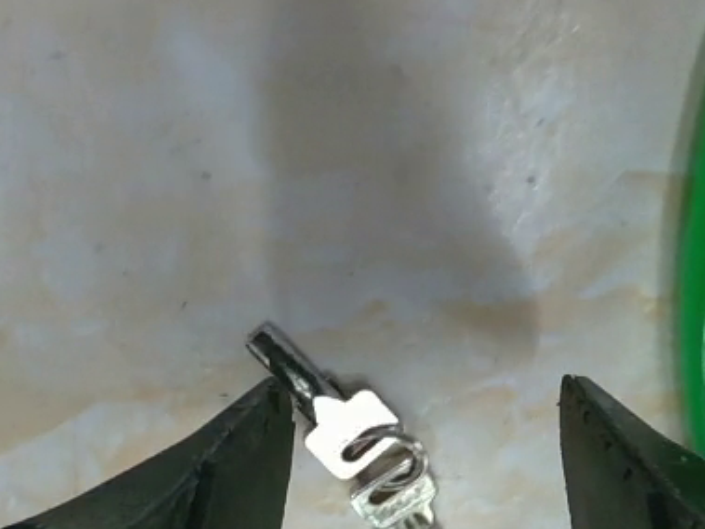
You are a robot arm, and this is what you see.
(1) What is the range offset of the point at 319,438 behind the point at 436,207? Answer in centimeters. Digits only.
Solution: 2
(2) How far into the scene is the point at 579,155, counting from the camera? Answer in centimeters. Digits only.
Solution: 14
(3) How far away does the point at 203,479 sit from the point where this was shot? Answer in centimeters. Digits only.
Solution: 10
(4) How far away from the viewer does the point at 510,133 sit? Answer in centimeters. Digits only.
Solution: 13
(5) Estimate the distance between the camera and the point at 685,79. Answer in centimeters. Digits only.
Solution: 13
